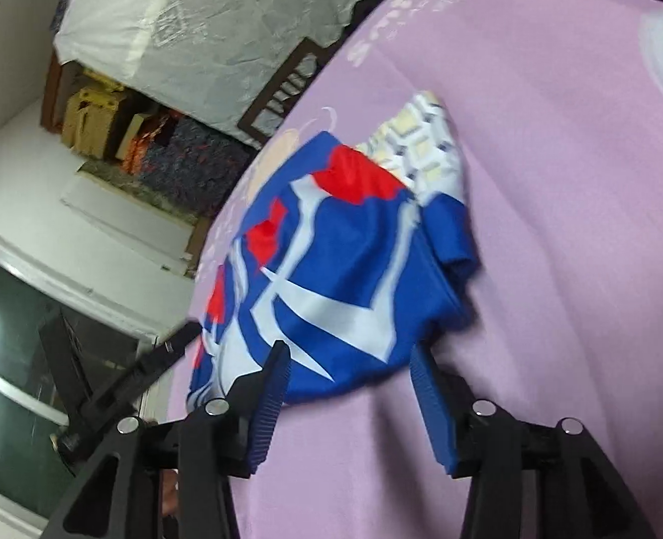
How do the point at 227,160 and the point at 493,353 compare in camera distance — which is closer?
the point at 493,353

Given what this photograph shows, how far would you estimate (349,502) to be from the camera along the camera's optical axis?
11.1cm

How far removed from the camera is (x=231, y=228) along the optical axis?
0.580 meters

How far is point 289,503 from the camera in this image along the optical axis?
14.3 cm

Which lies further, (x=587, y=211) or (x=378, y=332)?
(x=378, y=332)

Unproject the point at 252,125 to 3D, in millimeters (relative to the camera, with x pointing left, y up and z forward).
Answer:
(247, 441, 860)

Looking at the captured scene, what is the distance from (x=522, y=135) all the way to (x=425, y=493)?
0.166 metres

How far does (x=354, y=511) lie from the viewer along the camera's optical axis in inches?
4.24

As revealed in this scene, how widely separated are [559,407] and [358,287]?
0.113m

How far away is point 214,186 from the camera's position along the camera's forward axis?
4.854 feet

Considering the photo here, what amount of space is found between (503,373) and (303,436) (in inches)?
4.72

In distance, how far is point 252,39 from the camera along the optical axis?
807mm

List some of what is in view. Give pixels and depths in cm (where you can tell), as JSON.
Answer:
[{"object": "dark window", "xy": [6, 355]}, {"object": "patterned cloth", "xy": [418, 144], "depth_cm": 17.9}]

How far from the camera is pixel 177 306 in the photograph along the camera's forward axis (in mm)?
1372

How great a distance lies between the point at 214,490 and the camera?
0.047 m

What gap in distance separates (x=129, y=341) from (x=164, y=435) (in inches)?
59.59

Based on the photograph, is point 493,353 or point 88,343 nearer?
point 493,353

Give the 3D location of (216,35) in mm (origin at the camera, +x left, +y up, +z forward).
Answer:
(406, 795, 776)
